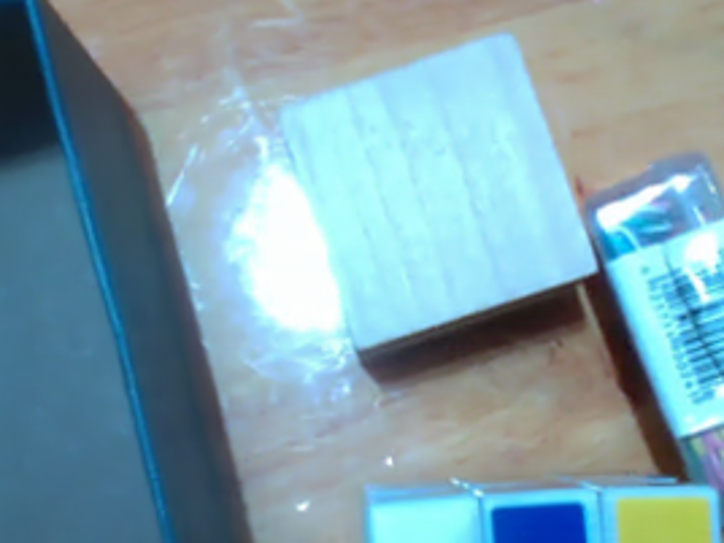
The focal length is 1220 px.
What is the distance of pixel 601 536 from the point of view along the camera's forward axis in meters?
0.166

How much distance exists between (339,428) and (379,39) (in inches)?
3.58

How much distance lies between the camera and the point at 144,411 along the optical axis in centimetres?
20.8

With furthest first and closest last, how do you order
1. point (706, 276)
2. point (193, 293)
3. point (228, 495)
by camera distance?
point (193, 293) → point (228, 495) → point (706, 276)

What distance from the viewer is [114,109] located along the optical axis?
0.259 metres

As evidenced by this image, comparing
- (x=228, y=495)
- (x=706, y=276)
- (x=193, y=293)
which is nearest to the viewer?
(x=706, y=276)

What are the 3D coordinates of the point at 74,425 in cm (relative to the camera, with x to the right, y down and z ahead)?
(-6.6, 3.5, 27.6)

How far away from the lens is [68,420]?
0.904 feet

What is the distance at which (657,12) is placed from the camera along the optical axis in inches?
11.31

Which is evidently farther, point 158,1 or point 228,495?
point 158,1

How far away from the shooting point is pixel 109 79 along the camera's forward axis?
288 millimetres

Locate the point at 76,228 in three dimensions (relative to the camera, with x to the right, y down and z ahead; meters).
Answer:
(-0.066, -0.010, 0.282)

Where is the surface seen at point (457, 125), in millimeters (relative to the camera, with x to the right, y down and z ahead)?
(18, -28, 234)

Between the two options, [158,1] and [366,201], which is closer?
[366,201]

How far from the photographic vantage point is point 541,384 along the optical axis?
27.7cm

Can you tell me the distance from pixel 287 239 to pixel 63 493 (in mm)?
77

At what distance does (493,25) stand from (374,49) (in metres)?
0.028

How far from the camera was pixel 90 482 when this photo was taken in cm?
27.4

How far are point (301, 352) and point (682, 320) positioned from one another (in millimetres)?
90

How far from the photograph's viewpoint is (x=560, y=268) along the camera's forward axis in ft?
0.754

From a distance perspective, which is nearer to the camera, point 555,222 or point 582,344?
point 555,222

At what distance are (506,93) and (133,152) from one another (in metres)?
0.084

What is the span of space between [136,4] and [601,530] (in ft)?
0.590
